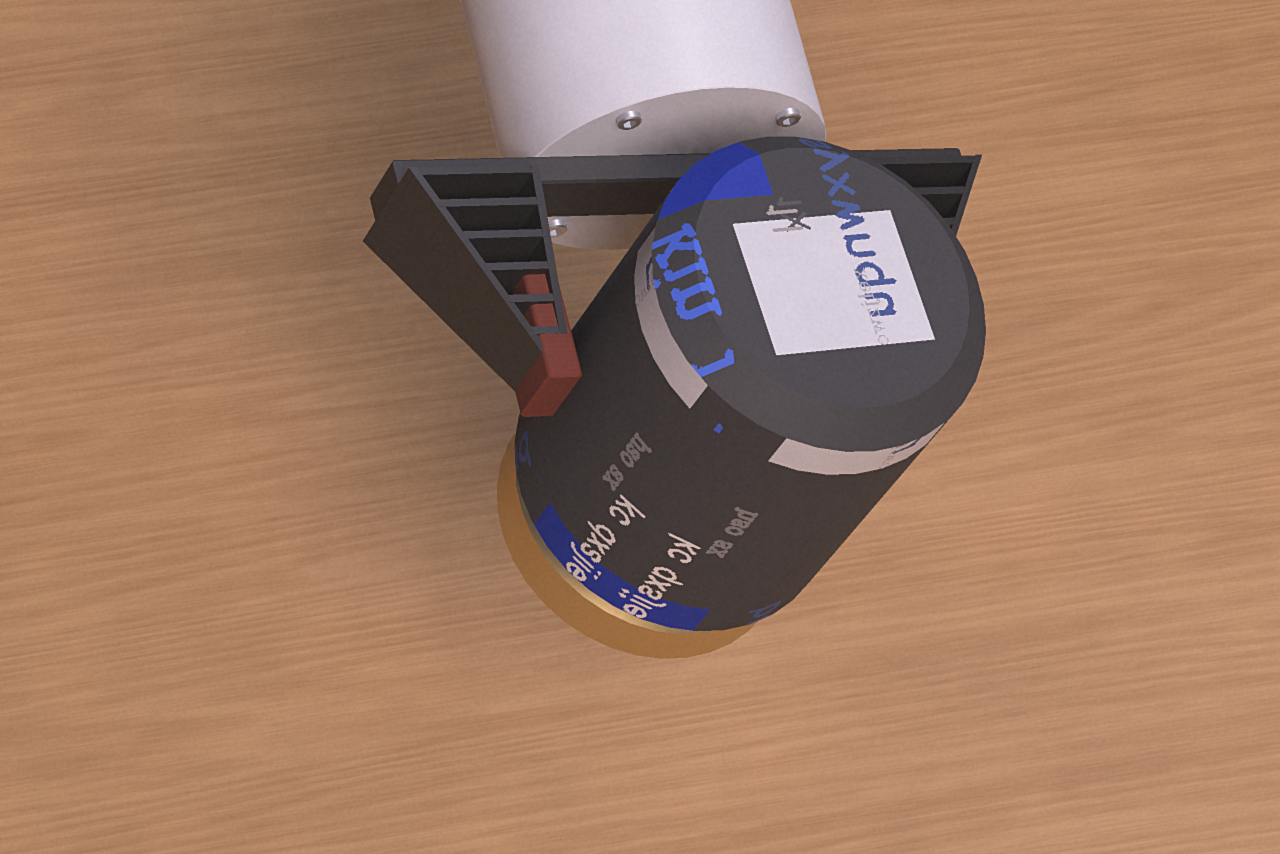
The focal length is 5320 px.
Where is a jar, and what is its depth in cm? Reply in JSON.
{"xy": [741, 396], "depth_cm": 96.5}
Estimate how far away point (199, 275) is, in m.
1.261
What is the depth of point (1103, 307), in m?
1.252
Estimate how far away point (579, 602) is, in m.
1.036
